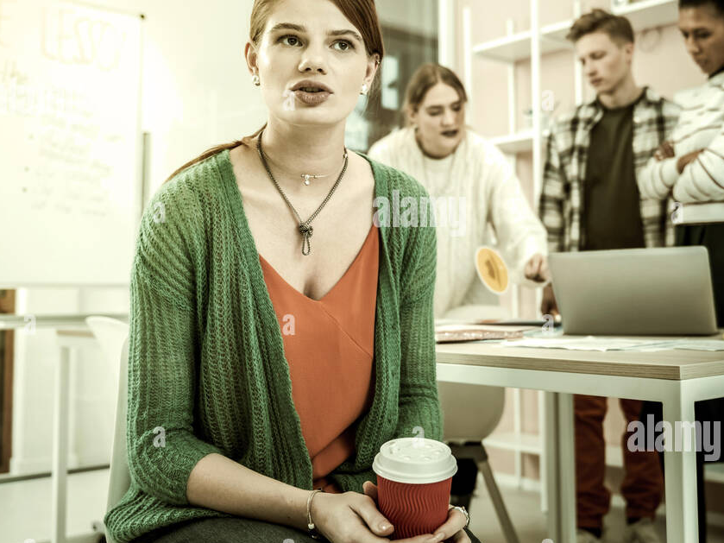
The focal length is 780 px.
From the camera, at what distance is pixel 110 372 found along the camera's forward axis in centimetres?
157

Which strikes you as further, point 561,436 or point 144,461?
point 561,436

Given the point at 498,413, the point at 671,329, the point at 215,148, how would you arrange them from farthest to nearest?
the point at 498,413 → the point at 671,329 → the point at 215,148

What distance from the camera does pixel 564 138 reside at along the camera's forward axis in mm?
2512

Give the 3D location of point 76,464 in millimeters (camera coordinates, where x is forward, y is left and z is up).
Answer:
(2683, 946, -639)

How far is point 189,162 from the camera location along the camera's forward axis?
3.36ft

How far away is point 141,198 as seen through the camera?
2744mm

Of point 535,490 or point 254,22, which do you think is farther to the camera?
point 535,490

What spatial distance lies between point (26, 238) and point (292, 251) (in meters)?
1.70

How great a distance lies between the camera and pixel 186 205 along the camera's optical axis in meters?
0.94

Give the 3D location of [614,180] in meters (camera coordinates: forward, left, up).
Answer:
(2.42, -0.80, 0.29)

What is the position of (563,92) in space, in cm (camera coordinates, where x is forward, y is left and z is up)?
(319, -85, 75)

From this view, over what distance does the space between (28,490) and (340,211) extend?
6.42 ft

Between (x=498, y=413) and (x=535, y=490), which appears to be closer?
(x=498, y=413)

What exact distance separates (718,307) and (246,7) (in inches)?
81.4

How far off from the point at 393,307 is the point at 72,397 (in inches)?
81.3

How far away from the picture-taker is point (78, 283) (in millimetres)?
2550

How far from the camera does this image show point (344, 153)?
3.53 ft

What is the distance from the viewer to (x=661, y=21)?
277 cm

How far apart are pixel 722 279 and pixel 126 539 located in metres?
1.61

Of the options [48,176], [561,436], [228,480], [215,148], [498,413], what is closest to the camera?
[228,480]

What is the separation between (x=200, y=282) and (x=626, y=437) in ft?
6.26

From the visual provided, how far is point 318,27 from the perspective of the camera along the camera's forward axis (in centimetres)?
98
